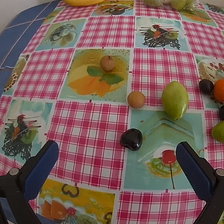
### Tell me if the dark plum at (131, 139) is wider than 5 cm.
No.

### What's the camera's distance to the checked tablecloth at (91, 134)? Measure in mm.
About 194 mm.

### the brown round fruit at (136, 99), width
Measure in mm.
About 25 mm.

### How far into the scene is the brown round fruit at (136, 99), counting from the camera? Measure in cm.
About 19.0 cm.

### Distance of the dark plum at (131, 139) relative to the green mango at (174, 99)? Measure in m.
About 0.075 m.

